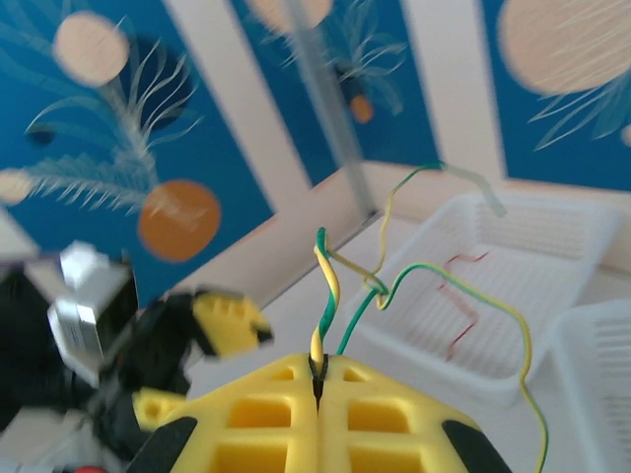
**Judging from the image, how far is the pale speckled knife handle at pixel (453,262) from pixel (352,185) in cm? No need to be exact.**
no pale speckled knife handle in view

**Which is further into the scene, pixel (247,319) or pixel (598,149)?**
pixel (598,149)

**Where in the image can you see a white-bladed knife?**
no white-bladed knife visible

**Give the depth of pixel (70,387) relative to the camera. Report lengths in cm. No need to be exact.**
about 27 centimeters

